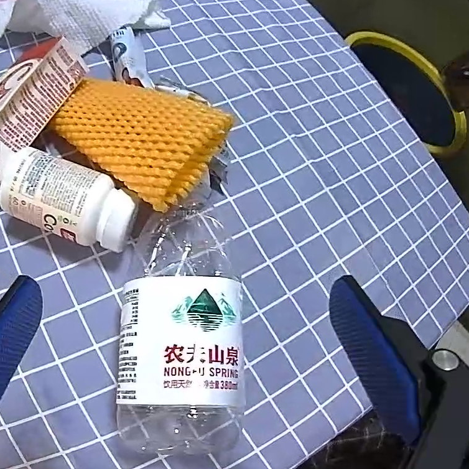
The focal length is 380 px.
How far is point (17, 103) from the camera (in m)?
0.233
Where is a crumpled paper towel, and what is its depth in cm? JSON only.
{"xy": [76, 14], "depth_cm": 30.8}
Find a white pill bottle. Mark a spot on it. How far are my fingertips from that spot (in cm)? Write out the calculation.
Where the fingertips would meet: at (183, 278), depth ≈ 13.1 cm
White pill bottle: at (66, 199), depth ≈ 21.3 cm
Forward = object depth - fingertip depth = 21.3 - 13.1 = 8.2 cm
Right of the fingertips ≈ -6.7 cm
Down from the fingertips ≈ -2.2 cm
Total distance = √(forward² + right² + down²) = √(8.2² + (-6.7)² + (-2.2)²) = 10.8 cm
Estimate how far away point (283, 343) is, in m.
0.232
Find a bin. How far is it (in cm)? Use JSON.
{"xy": [412, 81], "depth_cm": 54.7}
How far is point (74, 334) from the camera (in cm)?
21.6
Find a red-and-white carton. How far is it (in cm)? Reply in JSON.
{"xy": [17, 103], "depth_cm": 23.3}
